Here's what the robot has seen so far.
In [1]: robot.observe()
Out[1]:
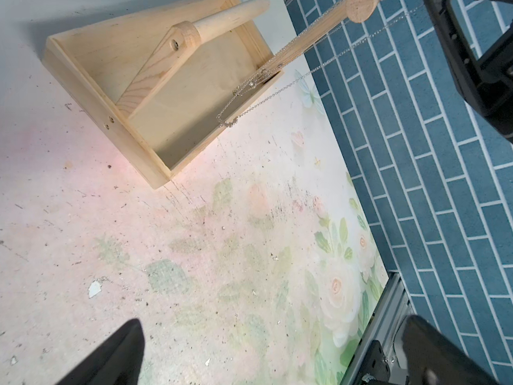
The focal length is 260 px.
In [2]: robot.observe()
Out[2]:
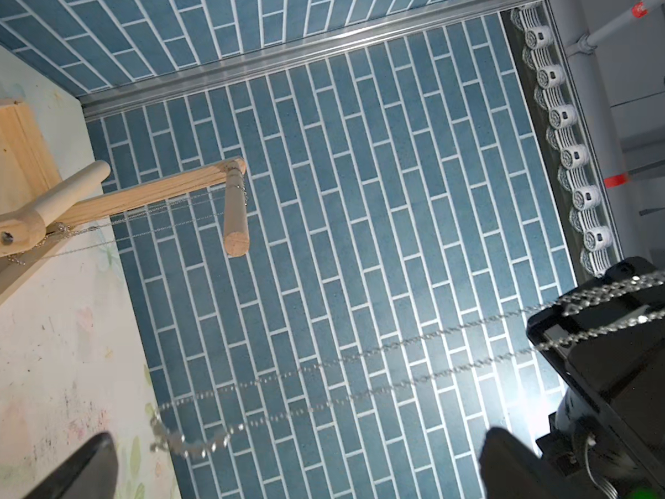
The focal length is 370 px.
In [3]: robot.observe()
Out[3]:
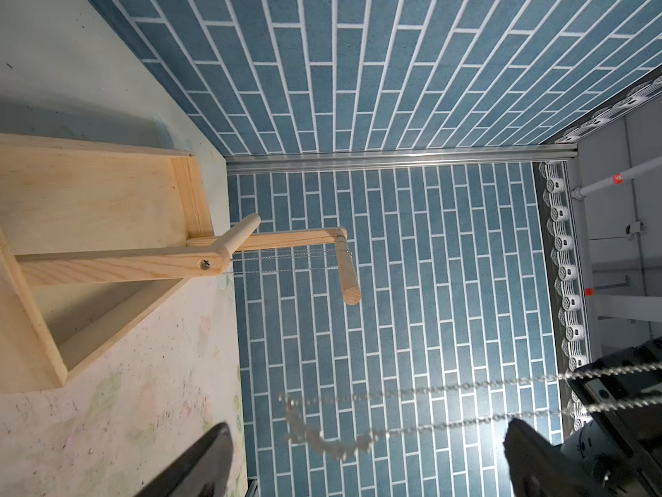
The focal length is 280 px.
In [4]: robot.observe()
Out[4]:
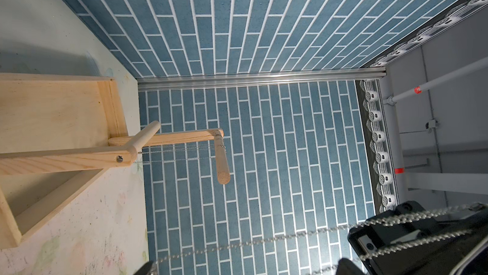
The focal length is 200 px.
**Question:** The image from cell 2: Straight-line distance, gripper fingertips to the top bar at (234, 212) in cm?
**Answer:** 20.1

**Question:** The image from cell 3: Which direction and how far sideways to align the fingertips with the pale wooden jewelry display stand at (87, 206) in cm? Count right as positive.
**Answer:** -26.1

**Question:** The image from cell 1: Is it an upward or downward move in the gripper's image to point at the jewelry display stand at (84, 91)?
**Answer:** up

